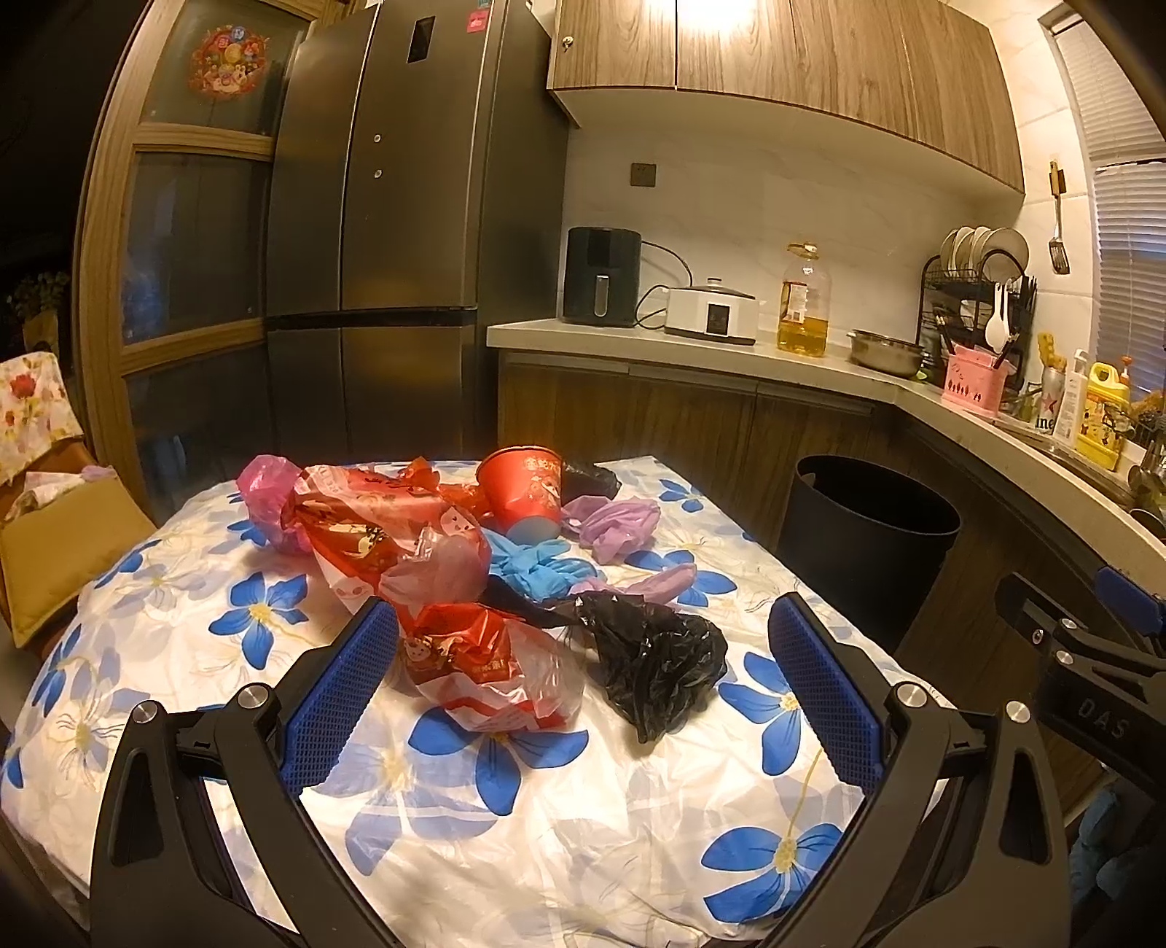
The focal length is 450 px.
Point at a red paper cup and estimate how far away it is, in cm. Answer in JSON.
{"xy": [519, 482], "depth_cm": 40.4}
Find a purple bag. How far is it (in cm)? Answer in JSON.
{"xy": [621, 528], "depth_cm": 40.5}
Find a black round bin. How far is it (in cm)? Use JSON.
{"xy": [868, 534], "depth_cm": 36.4}
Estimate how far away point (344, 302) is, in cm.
94.0
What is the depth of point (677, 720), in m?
0.25
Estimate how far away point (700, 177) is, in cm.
122.5
